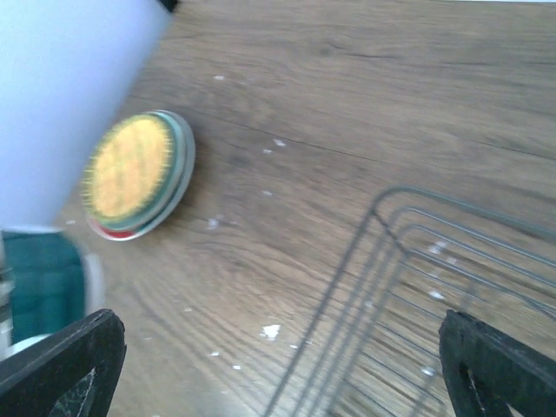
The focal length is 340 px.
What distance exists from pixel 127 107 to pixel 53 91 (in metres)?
0.13

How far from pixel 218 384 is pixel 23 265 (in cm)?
23.6

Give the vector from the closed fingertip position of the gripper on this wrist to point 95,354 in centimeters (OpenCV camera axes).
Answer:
(-4.5, 0.0, -1.5)

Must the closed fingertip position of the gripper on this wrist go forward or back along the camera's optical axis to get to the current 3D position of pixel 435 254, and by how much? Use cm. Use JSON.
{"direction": "forward", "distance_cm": 23.1}

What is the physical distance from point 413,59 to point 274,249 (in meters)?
0.28

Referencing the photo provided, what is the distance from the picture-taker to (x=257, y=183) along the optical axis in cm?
44.6

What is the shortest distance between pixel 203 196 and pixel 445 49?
354 millimetres

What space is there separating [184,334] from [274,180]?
0.23 meters

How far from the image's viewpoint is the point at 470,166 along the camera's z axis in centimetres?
33.6

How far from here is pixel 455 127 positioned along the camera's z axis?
1.163 ft

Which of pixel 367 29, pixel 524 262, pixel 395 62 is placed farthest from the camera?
pixel 367 29

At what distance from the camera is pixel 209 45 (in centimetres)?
58.5

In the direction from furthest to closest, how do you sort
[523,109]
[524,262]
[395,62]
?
[395,62] → [523,109] → [524,262]

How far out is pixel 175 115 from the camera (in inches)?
20.84

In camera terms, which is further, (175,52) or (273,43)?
(175,52)

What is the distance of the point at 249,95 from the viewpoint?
0.50 meters

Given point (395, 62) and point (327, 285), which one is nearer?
point (327, 285)

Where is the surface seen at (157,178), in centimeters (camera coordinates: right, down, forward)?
(-16.6, -4.2, 47.2)

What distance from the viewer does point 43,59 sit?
1.926 feet

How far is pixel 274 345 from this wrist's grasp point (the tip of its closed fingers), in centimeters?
29.6

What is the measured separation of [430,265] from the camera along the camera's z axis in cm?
32.5

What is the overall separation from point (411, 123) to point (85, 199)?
0.48 meters

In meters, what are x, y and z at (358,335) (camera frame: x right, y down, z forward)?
(0.081, 0.126, 0.334)

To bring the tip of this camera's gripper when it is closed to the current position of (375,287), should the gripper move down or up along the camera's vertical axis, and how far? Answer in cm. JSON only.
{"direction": "down", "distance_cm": 4.6}

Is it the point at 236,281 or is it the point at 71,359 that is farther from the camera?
the point at 236,281

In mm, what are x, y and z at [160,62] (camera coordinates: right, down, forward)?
(-219, -274, 635)

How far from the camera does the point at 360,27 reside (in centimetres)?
45.2
